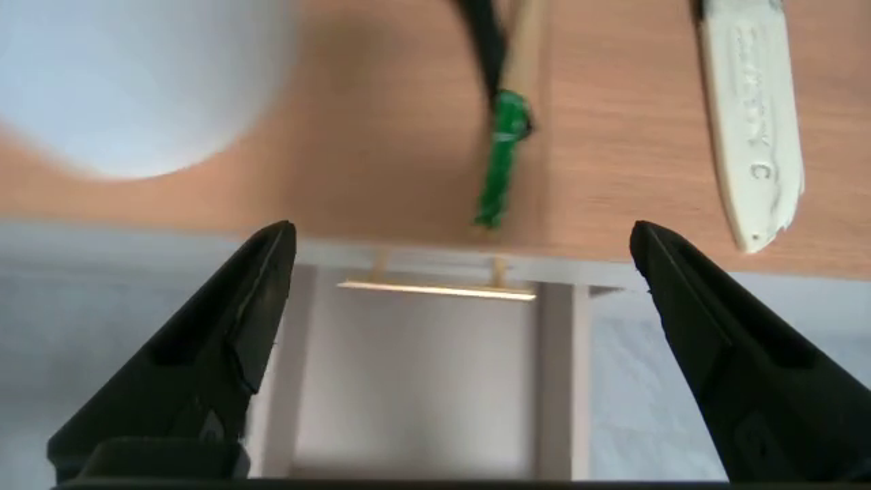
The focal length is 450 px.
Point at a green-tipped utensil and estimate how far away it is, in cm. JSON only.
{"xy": [500, 165], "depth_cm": 21.6}
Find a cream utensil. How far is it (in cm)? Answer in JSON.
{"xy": [751, 123], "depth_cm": 21.8}
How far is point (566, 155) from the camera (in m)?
0.22
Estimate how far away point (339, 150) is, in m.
0.22
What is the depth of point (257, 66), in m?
0.23
